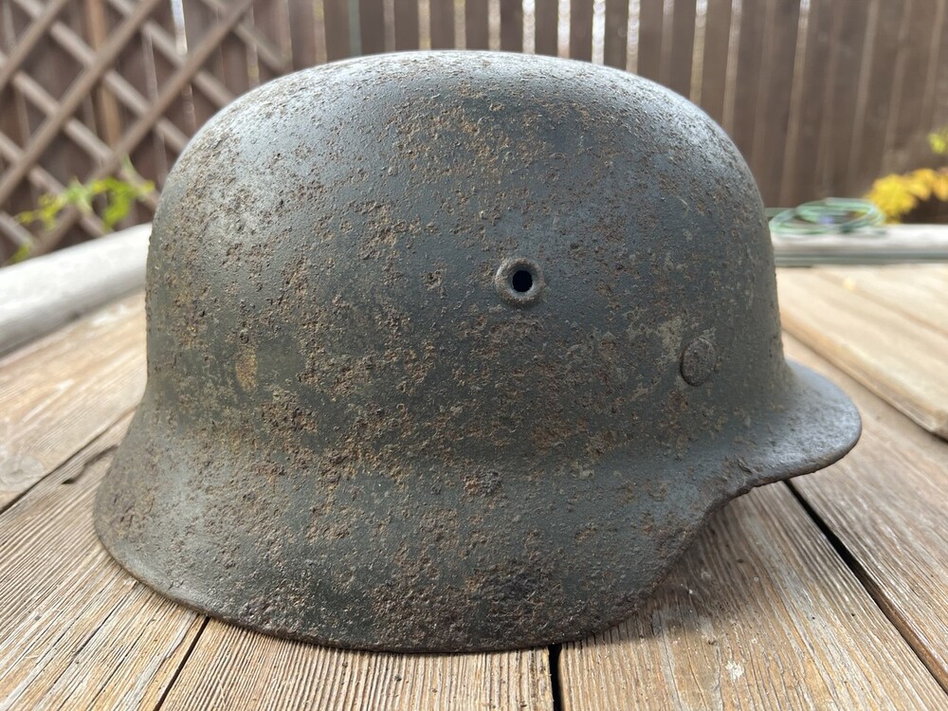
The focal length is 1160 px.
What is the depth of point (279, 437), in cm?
43.8
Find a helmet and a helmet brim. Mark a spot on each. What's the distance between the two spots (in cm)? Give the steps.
Helmet: pixel (454, 354), depth ≈ 42.5 cm
Helmet brim: pixel (437, 529), depth ≈ 42.8 cm
Offset in the image plane ≈ 6.5 cm
Depth offset = 42.8 - 42.5 = 0.3 cm
Straight-line distance = √(offset in the image plane² + depth offset²) = √(6.5² + 0.3²) = 6.5 cm
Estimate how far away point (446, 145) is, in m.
0.427
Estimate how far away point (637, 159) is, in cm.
43.5
